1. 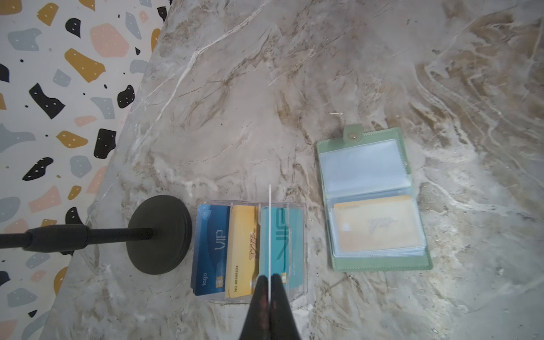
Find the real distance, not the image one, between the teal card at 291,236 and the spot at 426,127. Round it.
It comes to 21 centimeters.

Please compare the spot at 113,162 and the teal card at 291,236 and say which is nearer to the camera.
The teal card at 291,236 sits closer.

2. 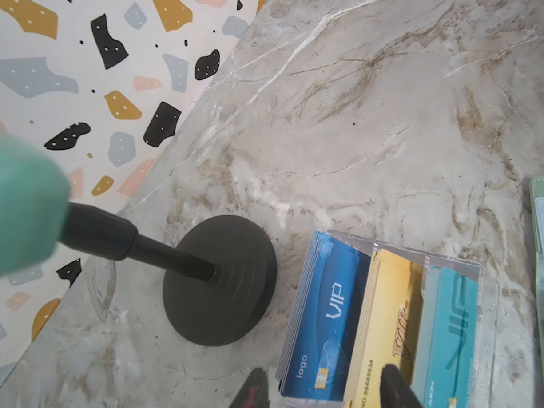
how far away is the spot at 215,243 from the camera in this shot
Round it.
It's about 30 centimeters away.

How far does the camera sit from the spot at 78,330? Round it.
The spot at 78,330 sits about 35 centimeters away.

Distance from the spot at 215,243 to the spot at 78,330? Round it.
I get 18 centimeters.

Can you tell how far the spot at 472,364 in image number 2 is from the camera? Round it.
Depth: 18 centimeters.

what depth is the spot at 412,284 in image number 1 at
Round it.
Maybe 21 centimeters.

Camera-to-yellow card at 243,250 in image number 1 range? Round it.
The yellow card at 243,250 in image number 1 sits about 22 centimeters away.

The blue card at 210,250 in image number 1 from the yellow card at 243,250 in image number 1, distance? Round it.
That's roughly 4 centimeters.

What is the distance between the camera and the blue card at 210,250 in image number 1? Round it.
Maybe 22 centimeters.

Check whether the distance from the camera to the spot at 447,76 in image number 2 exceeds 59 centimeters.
no

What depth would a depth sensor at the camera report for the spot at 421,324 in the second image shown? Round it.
I'd estimate 16 centimeters.

